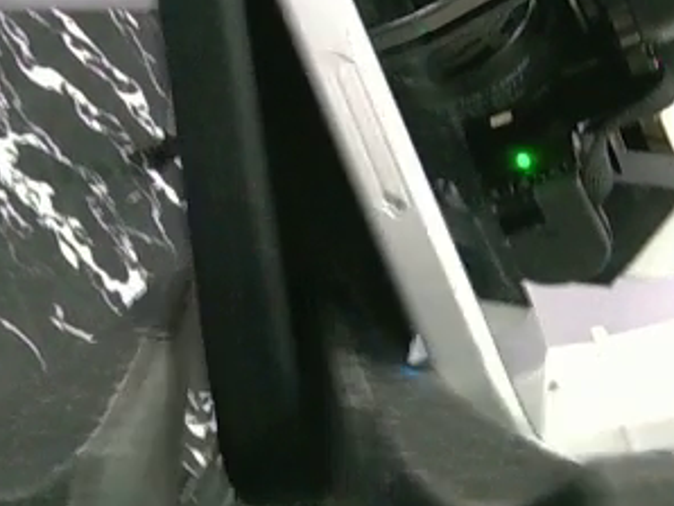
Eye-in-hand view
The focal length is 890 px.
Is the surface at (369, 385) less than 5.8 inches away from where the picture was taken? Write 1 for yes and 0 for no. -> 1
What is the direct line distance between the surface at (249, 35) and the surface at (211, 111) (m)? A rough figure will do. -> I get 0.01 meters.
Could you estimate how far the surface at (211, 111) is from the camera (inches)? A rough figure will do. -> 4 inches, roughly.
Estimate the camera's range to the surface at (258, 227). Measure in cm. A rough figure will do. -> 10 centimeters, roughly.
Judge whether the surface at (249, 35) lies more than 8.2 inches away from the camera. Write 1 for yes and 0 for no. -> 0
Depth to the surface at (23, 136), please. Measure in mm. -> The camera is 509 millimeters from the surface at (23, 136).
